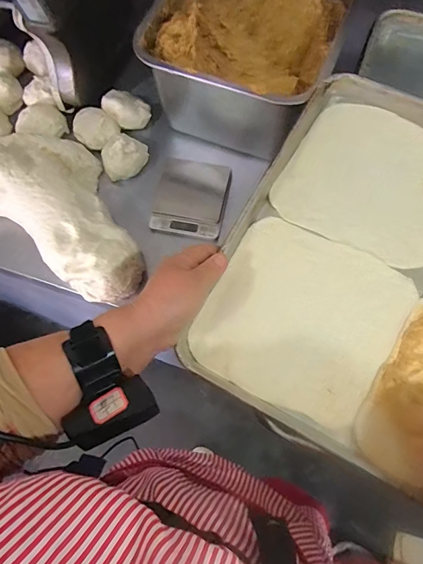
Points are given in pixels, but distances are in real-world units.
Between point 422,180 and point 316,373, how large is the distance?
0.847 ft

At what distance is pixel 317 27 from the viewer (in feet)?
2.014

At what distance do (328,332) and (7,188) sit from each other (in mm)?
464

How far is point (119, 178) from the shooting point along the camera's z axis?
0.615m

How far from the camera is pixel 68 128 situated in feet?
2.135

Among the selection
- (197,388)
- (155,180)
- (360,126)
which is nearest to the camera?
(360,126)

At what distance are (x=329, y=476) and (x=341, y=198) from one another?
1.028 meters

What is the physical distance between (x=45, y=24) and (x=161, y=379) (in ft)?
3.503

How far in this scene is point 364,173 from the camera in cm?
44.9

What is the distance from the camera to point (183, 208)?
1.920 feet

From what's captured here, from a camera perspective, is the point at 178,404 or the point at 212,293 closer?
the point at 212,293

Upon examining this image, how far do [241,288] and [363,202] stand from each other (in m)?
0.172

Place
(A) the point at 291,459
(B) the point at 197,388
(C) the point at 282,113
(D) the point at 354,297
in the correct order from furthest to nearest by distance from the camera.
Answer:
(B) the point at 197,388 → (A) the point at 291,459 → (C) the point at 282,113 → (D) the point at 354,297

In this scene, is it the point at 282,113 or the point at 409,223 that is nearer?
the point at 409,223

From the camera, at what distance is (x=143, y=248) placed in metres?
0.590

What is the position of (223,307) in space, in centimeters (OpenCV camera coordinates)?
(1.3, 2.7, 40.9)

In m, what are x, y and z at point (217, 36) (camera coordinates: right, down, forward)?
(0.009, -0.351, 0.551)

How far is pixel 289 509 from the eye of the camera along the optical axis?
40.3cm

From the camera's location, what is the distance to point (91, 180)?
24.05 inches

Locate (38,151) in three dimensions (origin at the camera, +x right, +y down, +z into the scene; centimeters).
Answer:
(-26.3, -19.8, 58.8)

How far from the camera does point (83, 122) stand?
2.092 feet

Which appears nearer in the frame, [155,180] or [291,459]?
[155,180]

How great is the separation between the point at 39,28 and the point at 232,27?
270 mm
